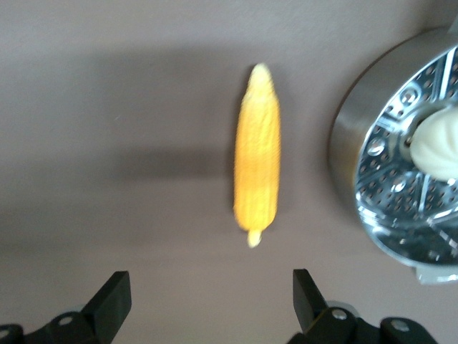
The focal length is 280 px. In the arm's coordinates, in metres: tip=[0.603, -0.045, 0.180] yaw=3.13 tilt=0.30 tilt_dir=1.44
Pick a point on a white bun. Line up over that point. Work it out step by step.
White bun: at (440, 146)
Spot straight below the gripper: (225, 160)
Gap right in the image ≈ 0.222 m
Gap up in the image ≈ 0.030 m
Image right, in the arm's axes = (cos(yaw), sin(yaw)) = (cos(3.13), sin(3.13)) = (-1.000, 0.012)
Image up, in the arm's axes = (-sin(yaw), cos(yaw)) = (-0.012, -1.000)
Move = gap right × image right + gap up × image up = 0.222 × (-1.000, 0.012) + 0.030 × (-0.012, -1.000) = (-0.222, -0.027) m
Target = tip + move = (0.603, -0.045) + (-0.222, -0.027) = (0.381, -0.072) m
Length of the move = √((-0.222)² + (-0.027)²) = 0.224 m
Lined up before moving (within 0.02 m)? 0.224 ≥ 0.02, so no
